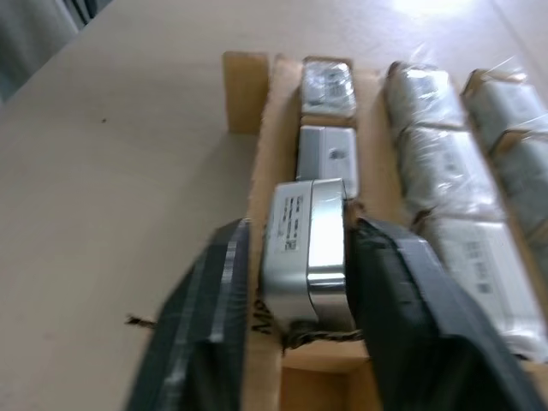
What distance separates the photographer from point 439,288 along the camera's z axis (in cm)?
6.2

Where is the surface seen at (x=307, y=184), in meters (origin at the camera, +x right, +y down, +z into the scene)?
(0.012, -0.006, 0.105)

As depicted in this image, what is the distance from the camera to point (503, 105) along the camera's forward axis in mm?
159

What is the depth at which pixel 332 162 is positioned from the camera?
0.14 m

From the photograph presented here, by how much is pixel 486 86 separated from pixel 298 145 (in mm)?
105

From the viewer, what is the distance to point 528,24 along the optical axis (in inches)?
12.33

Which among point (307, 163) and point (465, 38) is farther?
point (465, 38)

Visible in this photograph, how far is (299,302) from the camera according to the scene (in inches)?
3.32

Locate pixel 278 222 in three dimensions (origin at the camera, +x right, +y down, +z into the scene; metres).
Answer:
(0.003, 0.005, 0.098)

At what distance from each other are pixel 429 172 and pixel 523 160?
1.82 inches

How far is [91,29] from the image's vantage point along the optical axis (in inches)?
11.70

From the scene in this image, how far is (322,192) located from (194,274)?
1.86 inches

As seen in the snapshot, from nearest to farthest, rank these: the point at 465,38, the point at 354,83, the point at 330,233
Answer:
the point at 330,233
the point at 354,83
the point at 465,38

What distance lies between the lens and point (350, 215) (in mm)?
107

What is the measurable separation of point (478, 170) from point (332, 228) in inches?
3.14

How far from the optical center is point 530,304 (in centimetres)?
9.8

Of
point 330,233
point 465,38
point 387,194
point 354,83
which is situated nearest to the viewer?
point 330,233

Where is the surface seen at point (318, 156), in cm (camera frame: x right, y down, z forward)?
(2.0, -2.0, 13.7)

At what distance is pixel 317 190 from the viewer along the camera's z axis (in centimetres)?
10.3

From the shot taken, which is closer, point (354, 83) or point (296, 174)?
point (296, 174)

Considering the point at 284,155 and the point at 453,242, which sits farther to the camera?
the point at 284,155

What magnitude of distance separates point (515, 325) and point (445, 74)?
0.13m

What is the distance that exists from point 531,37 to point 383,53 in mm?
144
